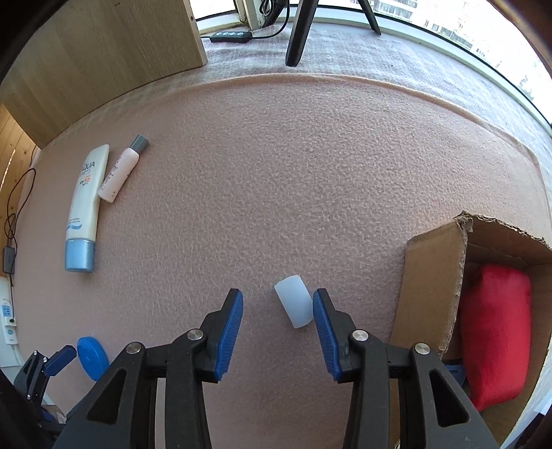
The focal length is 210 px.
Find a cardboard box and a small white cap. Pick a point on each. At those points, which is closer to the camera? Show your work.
Cardboard box: at (441, 259), depth ~ 8.4 cm
Small white cap: at (292, 292), depth ~ 12.3 cm
Depths: 8.4 < 12.3
Answer: cardboard box
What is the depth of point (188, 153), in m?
0.163
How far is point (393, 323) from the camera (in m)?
0.124
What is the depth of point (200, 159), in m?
0.161
